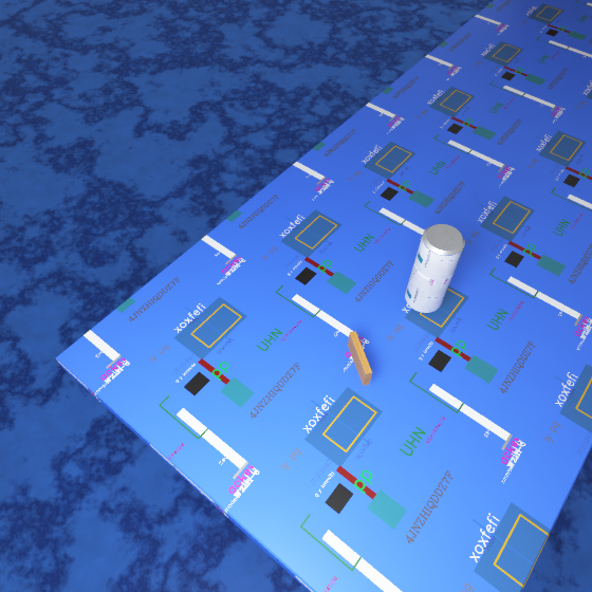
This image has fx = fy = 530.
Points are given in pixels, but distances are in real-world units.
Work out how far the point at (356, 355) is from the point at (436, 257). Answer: about 16.0 cm
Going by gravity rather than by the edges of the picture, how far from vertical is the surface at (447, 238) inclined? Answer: about 90°
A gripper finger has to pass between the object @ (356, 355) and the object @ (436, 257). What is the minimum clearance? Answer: about 10.3 cm
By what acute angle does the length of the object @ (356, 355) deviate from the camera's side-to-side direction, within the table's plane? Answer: about 75°
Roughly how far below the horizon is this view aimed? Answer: about 54°
